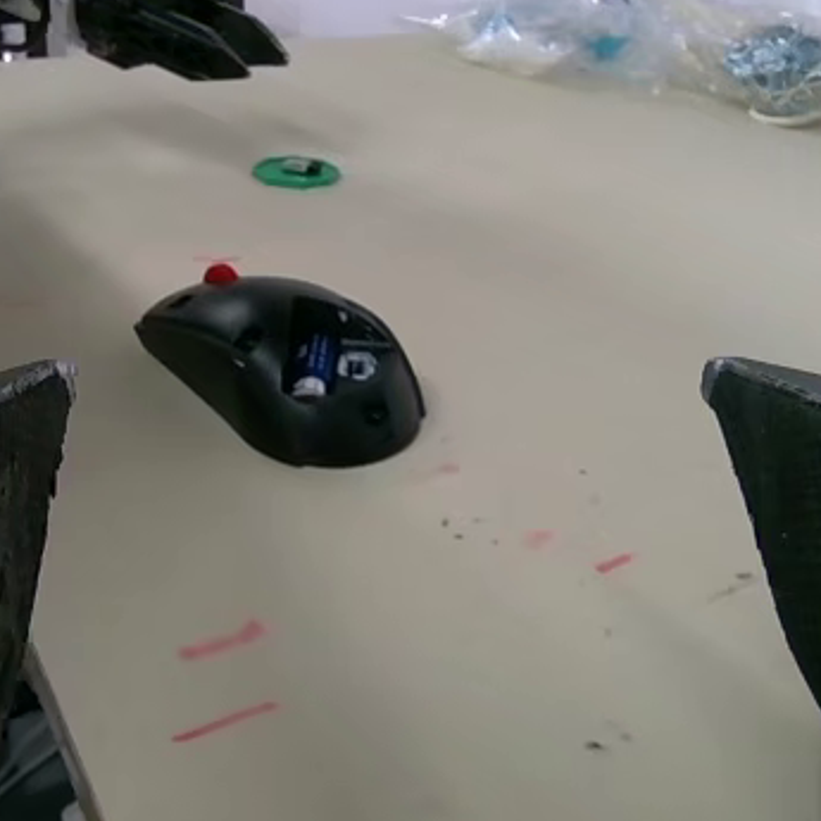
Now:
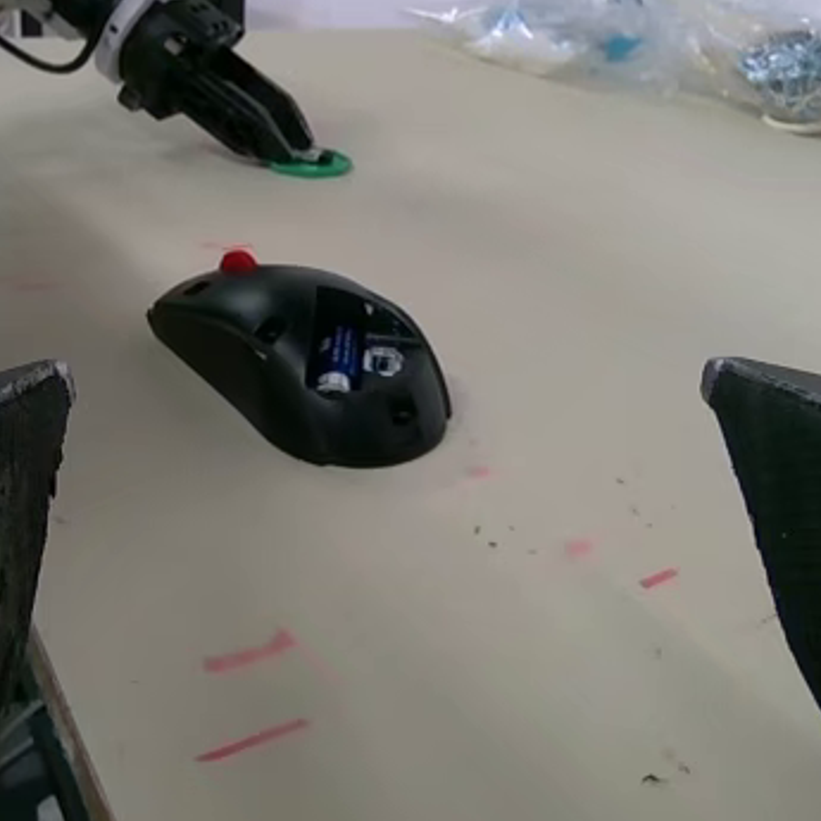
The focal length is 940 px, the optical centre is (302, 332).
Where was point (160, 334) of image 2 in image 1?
[148, 346]
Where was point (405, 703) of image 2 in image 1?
[369, 684]
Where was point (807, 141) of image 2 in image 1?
[793, 134]
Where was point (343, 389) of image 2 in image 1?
[318, 393]
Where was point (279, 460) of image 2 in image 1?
[258, 463]
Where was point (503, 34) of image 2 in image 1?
[492, 38]
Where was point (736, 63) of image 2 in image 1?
[721, 58]
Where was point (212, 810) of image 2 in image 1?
[186, 785]
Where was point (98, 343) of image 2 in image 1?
[90, 357]
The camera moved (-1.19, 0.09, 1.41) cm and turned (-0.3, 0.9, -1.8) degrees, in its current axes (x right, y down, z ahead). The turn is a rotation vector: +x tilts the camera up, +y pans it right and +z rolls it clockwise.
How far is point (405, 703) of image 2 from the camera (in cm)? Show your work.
Same point in image 1: (369, 684)
Lens distortion: small
Corrected for the turn = (369, 684) rotated by (0.3, -0.9, 1.8) degrees = (343, 680)
Parallax in x = 343 - 405 = -62 px
Pixels from centre = 343 - 302 = 41 px
Depth = (focal length * move right - pixels from centre * move ahead) / parallax = (940 * (-1.19) - 41 * 1.41) / (-62) = (-1118.6 - 57.81) / (-62) = -1176.41 / (-62) = 19.0 cm
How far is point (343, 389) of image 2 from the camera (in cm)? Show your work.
Same point in image 1: (318, 393)
Lens distortion: small
Corrected for the turn = (318, 393) rotated by (0.3, -0.9, 1.8) degrees = (301, 388)
Parallax in x = 301 - 343 = -42 px
Pixels from centre = 301 - 302 = -1 px
Depth = (focal length * move right - pixels from centre * move ahead) / parallax = (940 * (-1.19) - (-1) * 1.41) / (-42) = (-1118.6 - (-1.41)) / (-42) = -1117.19 / (-42) = 26.6 cm
